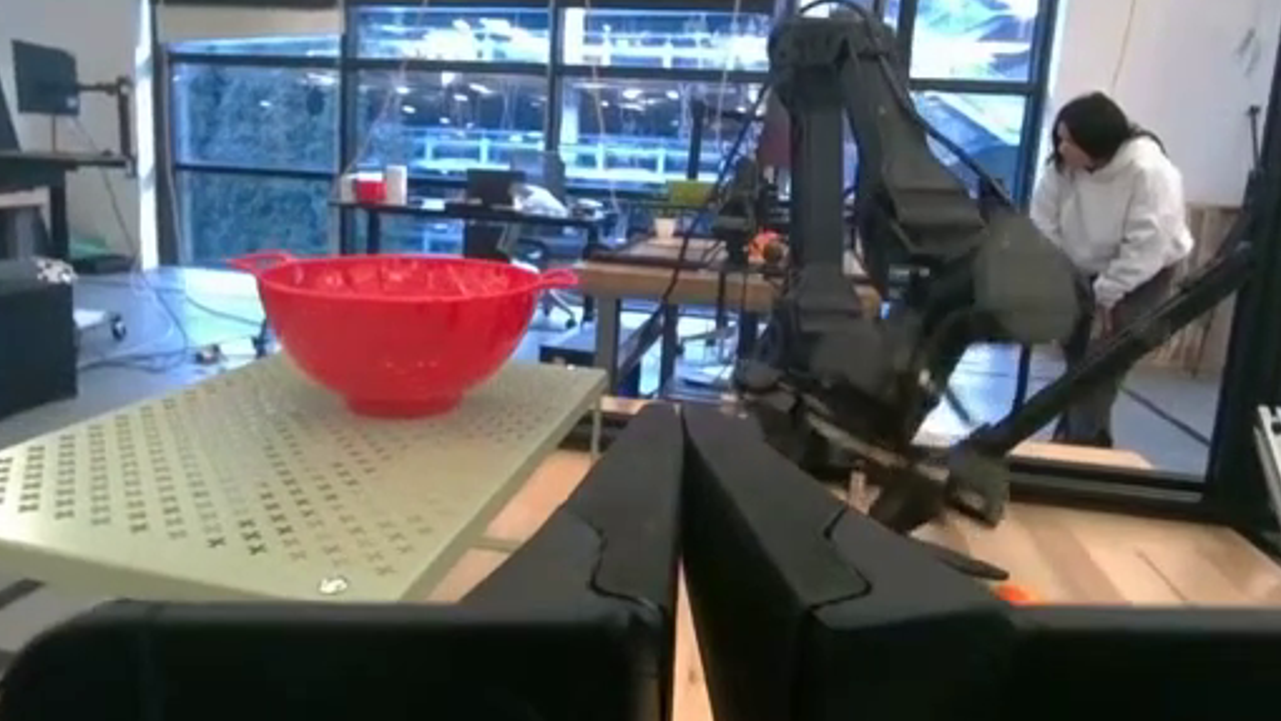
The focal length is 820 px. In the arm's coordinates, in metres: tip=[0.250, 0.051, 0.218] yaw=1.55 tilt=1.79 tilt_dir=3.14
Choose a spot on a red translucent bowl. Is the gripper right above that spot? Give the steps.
Red translucent bowl: at (398, 325)
Spot straight below the gripper: below the image
Offset right in the image ≈ -0.105 m
Offset up in the image ≈ 0.246 m
Image right, in the arm's axes = (cos(yaw), sin(yaw)) = (cos(1.55), sin(1.55)) = (0.021, 1.000)
Image up, in the arm's axes = (-sin(yaw), cos(yaw)) = (-1.000, 0.021)
Move = offset right · image right + offset up · image up = -0.105 · (0.021, 1.000) + 0.246 · (-1.000, 0.021) = (-0.248, -0.100) m
Goal = tip + move = (0.250, 0.051) + (-0.248, -0.100) = (0.002, -0.049) m
Distance to move = √((-0.248)² + (-0.100)²) = 0.267 m
Lined up (within 0.02 m)? 0.267 ≥ 0.02, so no
